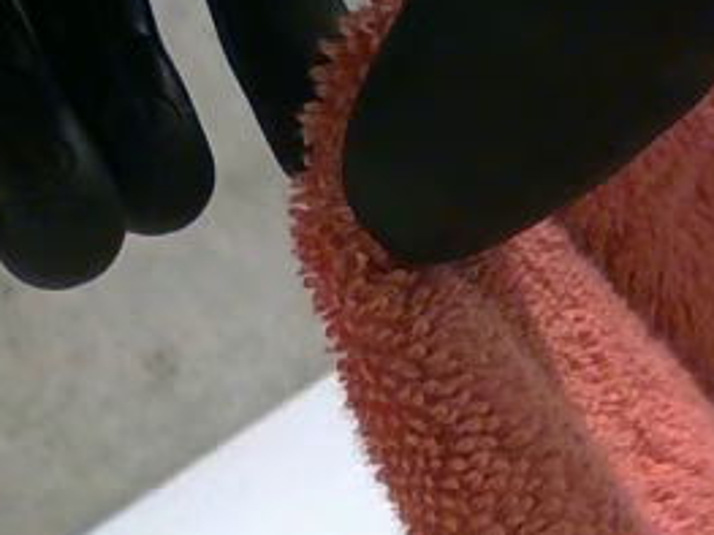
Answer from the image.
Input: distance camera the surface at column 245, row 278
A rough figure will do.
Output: 774 millimetres
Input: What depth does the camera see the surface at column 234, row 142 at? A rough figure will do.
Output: 774 millimetres
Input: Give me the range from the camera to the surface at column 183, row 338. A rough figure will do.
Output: 741 millimetres
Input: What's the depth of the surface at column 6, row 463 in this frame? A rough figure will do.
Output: 657 millimetres
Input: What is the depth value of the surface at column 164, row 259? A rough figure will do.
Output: 735 millimetres
